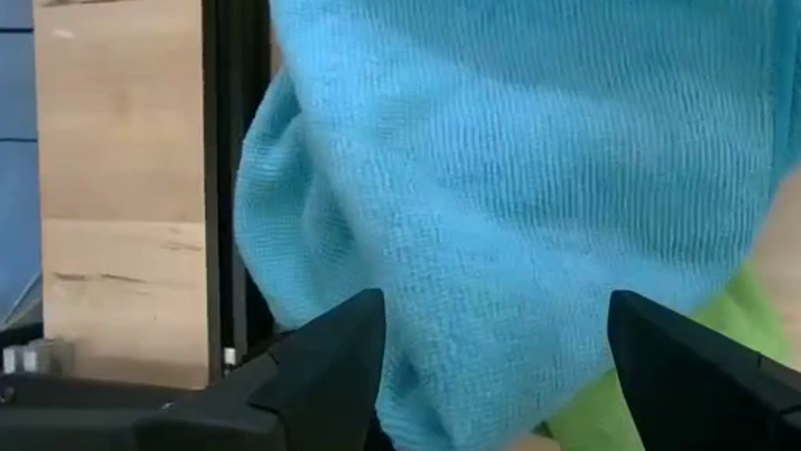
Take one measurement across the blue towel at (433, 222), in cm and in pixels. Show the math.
True span ≈ 16.8 cm
Endpoints: (235, 222), (761, 222)
Span in the image = 761 − 235 = 526 px
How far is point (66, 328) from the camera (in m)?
0.25
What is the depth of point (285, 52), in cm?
14.9
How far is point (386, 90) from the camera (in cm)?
14.1
